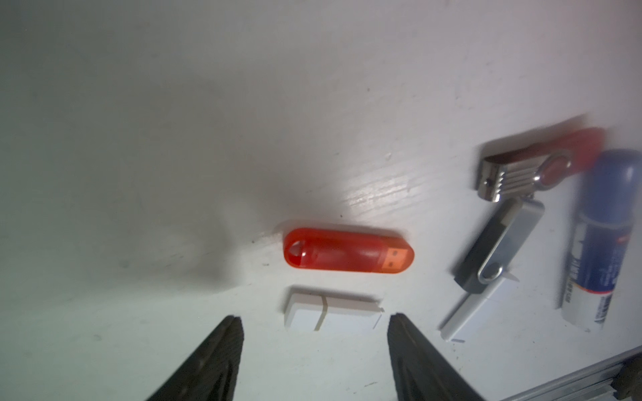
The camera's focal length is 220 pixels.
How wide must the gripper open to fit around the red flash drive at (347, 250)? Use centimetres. roughly 2 centimetres
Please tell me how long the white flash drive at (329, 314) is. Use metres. roughly 0.06 metres
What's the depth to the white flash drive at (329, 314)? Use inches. roughly 5 inches
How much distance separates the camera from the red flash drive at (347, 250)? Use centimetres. roughly 10 centimetres
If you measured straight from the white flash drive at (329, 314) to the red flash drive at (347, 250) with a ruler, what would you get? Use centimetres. roughly 4 centimetres
